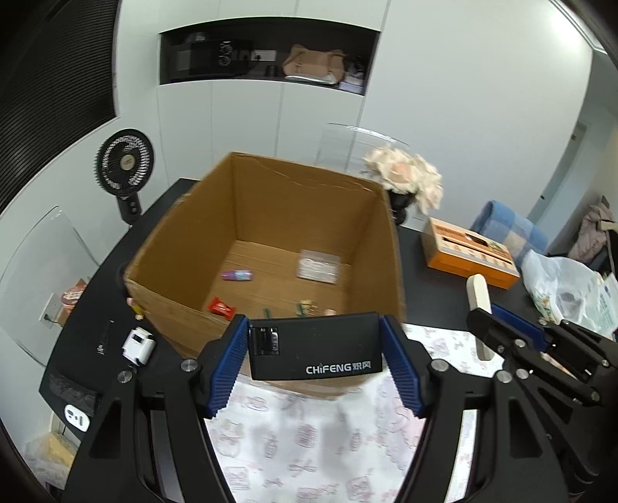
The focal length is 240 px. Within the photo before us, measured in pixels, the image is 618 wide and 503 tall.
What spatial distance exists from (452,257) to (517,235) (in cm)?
55.8

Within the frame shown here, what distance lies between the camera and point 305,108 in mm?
1040

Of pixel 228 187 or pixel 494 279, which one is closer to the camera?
pixel 228 187

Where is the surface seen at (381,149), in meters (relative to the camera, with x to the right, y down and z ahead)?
(0.147, -0.233, 0.472)

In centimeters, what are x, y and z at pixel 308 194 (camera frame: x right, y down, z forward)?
(-0.9, -10.5, 39.6)

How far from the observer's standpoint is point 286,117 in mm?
1085

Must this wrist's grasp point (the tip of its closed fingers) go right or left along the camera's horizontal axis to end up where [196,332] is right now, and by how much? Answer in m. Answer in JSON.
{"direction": "left", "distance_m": 0.105}

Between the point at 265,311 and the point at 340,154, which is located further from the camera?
the point at 340,154

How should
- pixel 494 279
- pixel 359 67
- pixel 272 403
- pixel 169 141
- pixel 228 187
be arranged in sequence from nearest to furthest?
pixel 272 403 < pixel 228 187 < pixel 494 279 < pixel 359 67 < pixel 169 141

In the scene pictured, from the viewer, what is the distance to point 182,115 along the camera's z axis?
1084 millimetres

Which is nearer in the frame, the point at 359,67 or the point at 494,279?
the point at 494,279

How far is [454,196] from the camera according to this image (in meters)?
1.246

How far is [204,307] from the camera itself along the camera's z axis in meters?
0.377

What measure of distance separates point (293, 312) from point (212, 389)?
345 mm

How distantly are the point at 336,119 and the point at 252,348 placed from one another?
121.6 cm

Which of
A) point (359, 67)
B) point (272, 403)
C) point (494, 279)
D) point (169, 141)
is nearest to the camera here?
point (272, 403)

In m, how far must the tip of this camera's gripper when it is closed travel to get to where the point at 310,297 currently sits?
0.304

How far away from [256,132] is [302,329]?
4.281ft

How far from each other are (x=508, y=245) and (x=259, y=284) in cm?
97.5

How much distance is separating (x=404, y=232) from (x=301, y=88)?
890mm

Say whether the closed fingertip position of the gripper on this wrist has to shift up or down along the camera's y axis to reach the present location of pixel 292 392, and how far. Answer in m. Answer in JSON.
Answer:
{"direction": "down", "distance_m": 0.175}

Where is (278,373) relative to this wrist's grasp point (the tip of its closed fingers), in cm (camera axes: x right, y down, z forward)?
(-1.7, 2.1, -2.8)

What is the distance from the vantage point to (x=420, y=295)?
0.494 m

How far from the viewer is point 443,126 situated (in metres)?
0.976

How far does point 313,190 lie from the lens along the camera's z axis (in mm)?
390

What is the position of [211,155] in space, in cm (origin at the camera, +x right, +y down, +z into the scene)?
(-62.8, -61.3, 127.1)

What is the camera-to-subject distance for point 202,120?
1.109 meters
